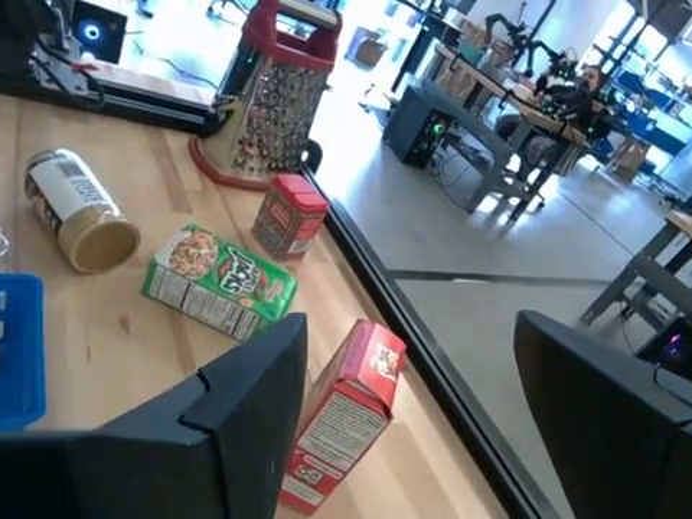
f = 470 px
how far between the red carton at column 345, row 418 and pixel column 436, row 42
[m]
3.71
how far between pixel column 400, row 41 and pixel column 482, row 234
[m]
2.44
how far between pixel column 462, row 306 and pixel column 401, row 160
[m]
1.59
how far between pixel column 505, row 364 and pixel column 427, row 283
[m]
0.55
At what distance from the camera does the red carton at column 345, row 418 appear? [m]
0.29
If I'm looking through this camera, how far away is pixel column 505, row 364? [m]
2.16
